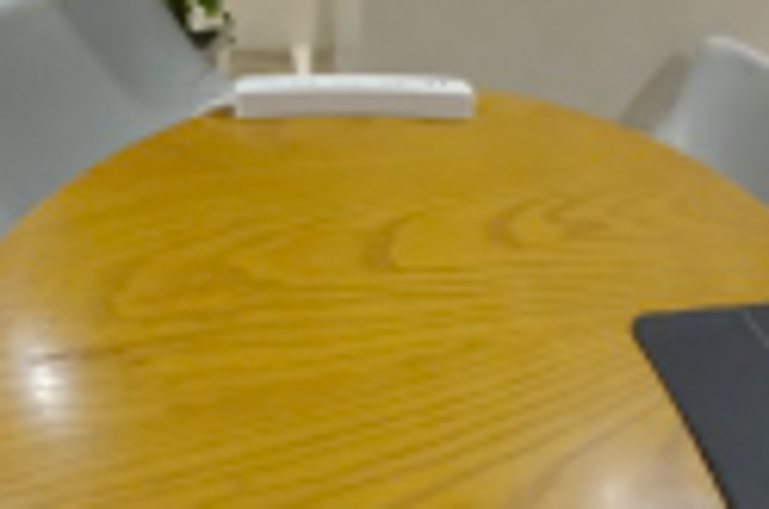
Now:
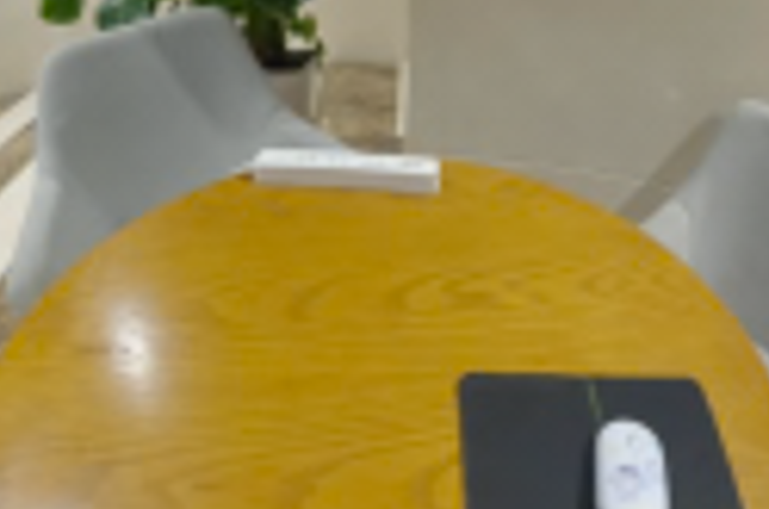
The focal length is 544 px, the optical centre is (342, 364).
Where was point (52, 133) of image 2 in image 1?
out of view
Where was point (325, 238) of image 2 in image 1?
[363, 168]
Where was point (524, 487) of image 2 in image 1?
[755, 446]
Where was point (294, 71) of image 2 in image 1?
[203, 47]
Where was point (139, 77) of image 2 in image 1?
[44, 47]
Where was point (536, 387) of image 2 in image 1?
[706, 324]
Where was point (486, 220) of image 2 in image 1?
[542, 143]
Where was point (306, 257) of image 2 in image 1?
[350, 190]
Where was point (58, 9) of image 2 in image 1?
out of view
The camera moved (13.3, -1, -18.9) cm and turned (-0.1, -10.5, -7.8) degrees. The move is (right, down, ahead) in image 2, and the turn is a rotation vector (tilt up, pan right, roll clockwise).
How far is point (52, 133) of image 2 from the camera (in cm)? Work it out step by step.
In image 1: out of view, so can't triangulate
Depth by eye ≈ 99.1 cm
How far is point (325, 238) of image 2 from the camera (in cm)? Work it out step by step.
In image 1: (363, 168)
Lens distortion: too large to triangulate
Depth by eye ≈ 59.5 cm
